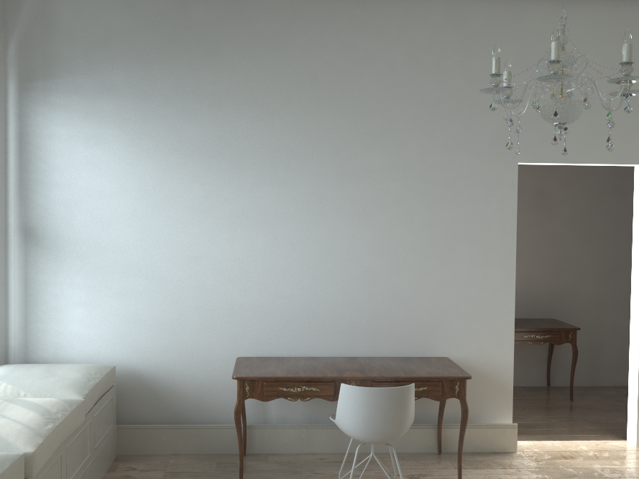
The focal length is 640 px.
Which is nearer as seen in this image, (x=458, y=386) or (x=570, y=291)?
(x=458, y=386)

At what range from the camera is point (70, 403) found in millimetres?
3264

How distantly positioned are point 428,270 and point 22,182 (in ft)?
9.25

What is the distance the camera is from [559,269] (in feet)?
20.3

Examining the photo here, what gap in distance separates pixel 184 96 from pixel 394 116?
1439mm

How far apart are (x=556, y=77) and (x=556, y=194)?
420 centimetres

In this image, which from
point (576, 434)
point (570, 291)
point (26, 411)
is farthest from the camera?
point (570, 291)

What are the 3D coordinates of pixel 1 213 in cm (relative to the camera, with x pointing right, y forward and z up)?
(-211, 416, 17)

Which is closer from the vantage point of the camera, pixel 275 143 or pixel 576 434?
pixel 275 143

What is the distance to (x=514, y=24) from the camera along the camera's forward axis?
14.5ft

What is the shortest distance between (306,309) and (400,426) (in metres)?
1.20

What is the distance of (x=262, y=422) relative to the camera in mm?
4395

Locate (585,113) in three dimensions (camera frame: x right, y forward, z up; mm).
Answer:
(1852, 4493, 877)

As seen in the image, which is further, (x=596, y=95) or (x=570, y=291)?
(x=570, y=291)

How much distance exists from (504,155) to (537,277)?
2126mm

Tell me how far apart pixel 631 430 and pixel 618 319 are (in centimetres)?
182

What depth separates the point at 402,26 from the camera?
4374 millimetres

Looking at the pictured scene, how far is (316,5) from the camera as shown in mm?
4326

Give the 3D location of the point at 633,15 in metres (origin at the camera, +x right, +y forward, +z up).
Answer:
(2.18, 4.49, 1.56)

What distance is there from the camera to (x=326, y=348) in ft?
14.5

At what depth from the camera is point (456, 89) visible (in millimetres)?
4417

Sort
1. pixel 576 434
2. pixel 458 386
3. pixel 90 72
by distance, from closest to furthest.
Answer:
pixel 458 386, pixel 90 72, pixel 576 434

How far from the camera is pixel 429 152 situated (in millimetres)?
4419
